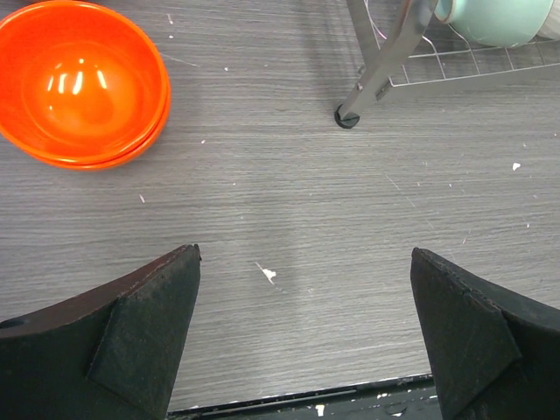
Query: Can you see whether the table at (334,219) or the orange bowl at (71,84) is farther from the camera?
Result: For the table at (334,219) versus the orange bowl at (71,84), the deeper object is the table.
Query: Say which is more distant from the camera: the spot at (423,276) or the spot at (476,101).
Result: Of the two, the spot at (423,276) and the spot at (476,101), the farther is the spot at (476,101).
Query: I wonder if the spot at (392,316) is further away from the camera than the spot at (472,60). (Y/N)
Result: N.
